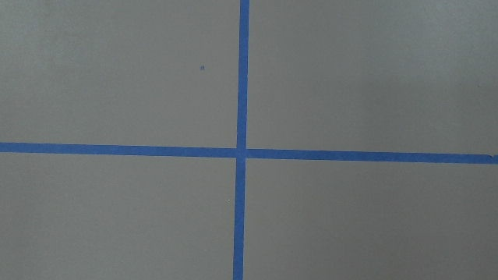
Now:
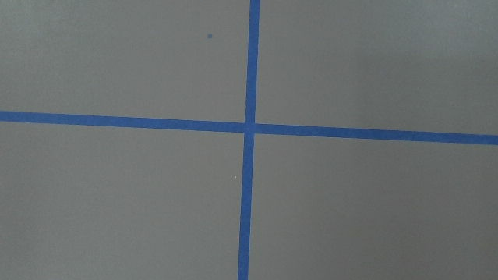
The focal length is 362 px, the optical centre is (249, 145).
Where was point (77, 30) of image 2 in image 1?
[78, 65]
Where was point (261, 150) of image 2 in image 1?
[253, 173]
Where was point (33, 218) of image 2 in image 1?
[37, 244]
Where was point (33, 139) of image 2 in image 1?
[38, 168]
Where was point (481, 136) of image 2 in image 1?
[462, 156]
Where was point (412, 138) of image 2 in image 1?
[396, 159]
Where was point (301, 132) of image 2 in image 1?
[290, 156]
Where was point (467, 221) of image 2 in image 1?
[453, 238]
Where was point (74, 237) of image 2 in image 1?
[76, 261]
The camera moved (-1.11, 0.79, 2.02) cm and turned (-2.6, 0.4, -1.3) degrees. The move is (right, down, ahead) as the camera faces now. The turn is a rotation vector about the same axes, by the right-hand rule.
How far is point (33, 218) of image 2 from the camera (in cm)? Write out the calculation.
Same point in image 1: (37, 244)
Lens distortion: small
Without the rotation = (37, 244) rotated by (2.6, -0.4, 1.3) degrees = (34, 222)
Shift in y = 222 - 218 = 4 px, too small to triangulate
Depth ≈ 34.3 cm
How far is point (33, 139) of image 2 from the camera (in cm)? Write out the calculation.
Same point in image 1: (38, 168)
Lens distortion: small
Without the rotation = (38, 168) rotated by (2.6, -0.4, 1.3) degrees = (35, 147)
Shift in y = 147 - 139 = 8 px, too small to triangulate
Depth ≈ 34.7 cm
